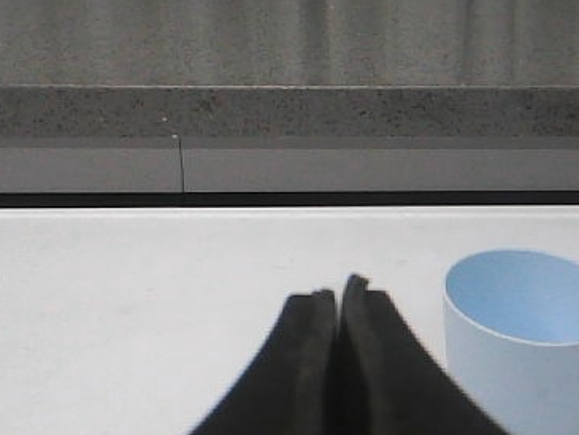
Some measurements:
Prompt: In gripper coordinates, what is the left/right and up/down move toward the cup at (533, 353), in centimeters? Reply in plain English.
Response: The alignment correction needed for the cup at (533, 353) in gripper coordinates is 8.1cm right and 10.6cm down.

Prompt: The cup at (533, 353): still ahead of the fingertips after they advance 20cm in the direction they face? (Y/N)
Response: N

